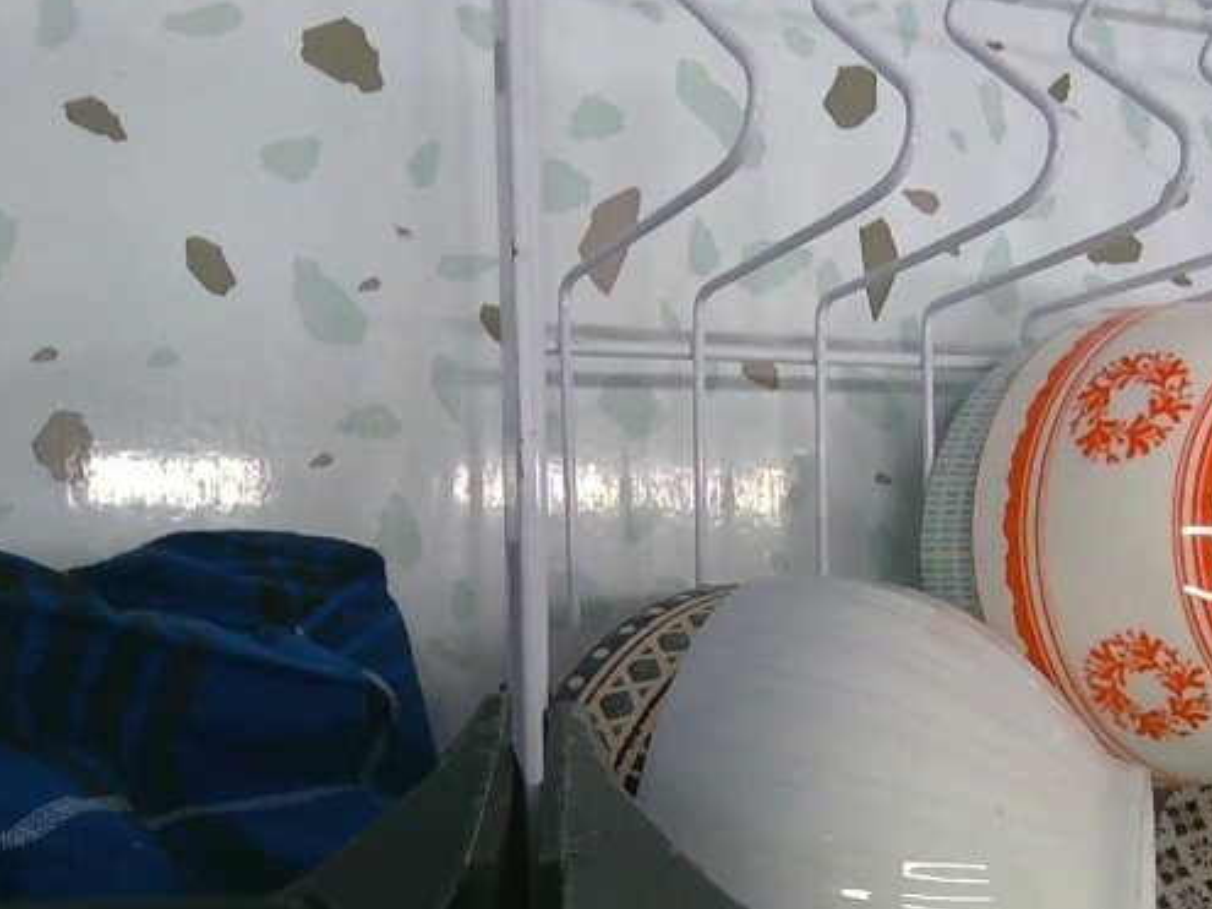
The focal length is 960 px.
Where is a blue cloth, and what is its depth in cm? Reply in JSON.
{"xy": [189, 714], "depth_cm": 14.0}
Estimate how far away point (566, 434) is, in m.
0.228
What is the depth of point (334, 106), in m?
0.217
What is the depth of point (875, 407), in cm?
25.2
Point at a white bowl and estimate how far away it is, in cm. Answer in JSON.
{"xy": [867, 770], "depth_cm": 13.9}
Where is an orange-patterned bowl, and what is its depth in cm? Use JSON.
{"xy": [1152, 471], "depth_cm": 18.2}
